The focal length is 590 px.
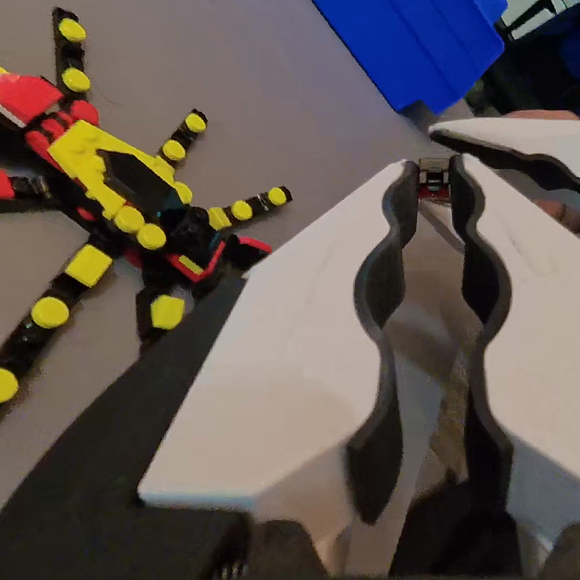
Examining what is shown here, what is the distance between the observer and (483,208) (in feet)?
0.35

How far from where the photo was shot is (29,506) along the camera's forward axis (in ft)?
0.25

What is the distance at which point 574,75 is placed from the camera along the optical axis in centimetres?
220.6

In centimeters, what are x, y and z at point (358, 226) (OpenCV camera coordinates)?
(1.4, -1.2, 10.7)

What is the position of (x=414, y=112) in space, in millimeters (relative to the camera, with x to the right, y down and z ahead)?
(112, -157, 494)

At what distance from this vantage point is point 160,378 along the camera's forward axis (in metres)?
0.09

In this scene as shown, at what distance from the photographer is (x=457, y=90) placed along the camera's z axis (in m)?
0.42

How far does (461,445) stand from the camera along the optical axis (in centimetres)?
31.7

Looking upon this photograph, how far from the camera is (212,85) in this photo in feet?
0.95

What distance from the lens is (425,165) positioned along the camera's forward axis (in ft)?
0.45

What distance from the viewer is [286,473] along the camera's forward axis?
0.07 meters
